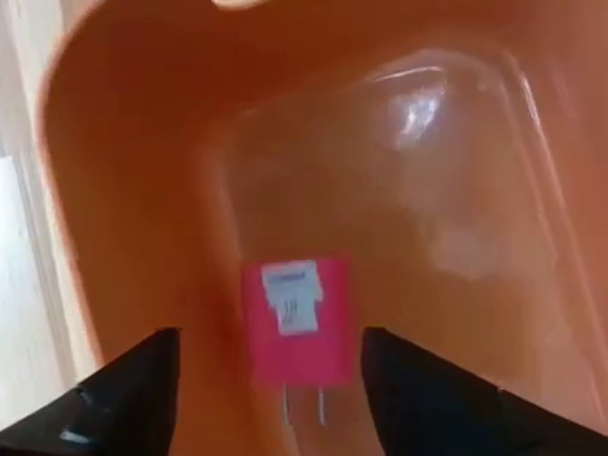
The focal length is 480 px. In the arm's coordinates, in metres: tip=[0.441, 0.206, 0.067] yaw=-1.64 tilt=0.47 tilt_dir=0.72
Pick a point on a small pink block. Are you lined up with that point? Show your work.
Small pink block: pixel (295, 292)
Spot straight below the gripper: (316, 327)
Error right in the image ≈ -0.006 m
Error up in the image ≈ 0.011 m
Image right, in the arm's axes = (cos(yaw), sin(yaw)) = (cos(-1.64), sin(-1.64)) = (-0.069, -0.998)
Image up, in the arm's axes = (-sin(yaw), cos(yaw)) = (0.998, -0.069)
Move = error right × image right + error up × image up = -0.006 × (-0.069, -0.998) + 0.011 × (0.998, -0.069) = (0.011, 0.005) m
Goal = tip + move = (0.441, 0.206) + (0.011, 0.005) = (0.452, 0.211) m
Distance to move = √(0.011² + 0.005²) = 0.012 m
Lined up (within 0.02 m)? 0.012 < 0.02, so yes
